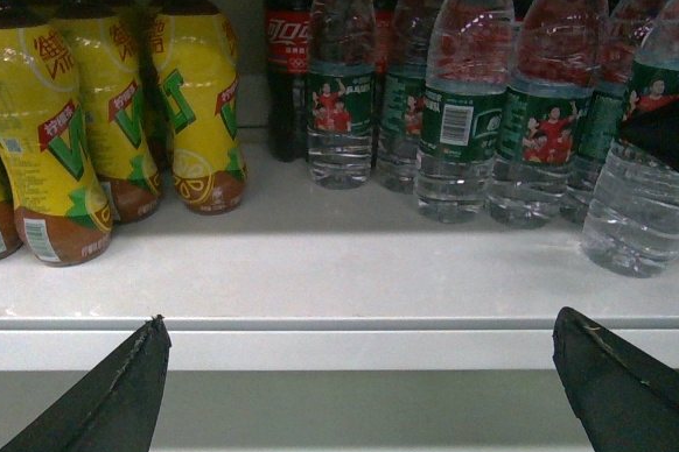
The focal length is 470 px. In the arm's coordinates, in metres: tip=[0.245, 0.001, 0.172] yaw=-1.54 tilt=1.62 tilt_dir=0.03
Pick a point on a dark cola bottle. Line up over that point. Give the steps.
Dark cola bottle: pixel (285, 72)
Spot straight below the gripper: below the picture
Offset right in the picture ≈ -0.038 m
Offset up in the picture ≈ 0.424 m
Picture right, in the arm's axes = (cos(yaw), sin(yaw)) = (cos(-1.54), sin(-1.54)) = (0.031, -1.000)
Picture up, in the arm's axes = (-sin(yaw), cos(yaw)) = (1.000, 0.031)
Move = offset right * picture right + offset up * picture up = -0.038 * (0.031, -1.000) + 0.424 * (1.000, 0.031) = (0.423, 0.051) m
Goal = tip + move = (0.245, 0.001) + (0.423, 0.051) = (0.668, 0.052) m
Length of the move = sqrt(0.423^2 + 0.051^2) = 0.426 m
Already lined up (within 0.02 m)? 0.426 >= 0.02, so no
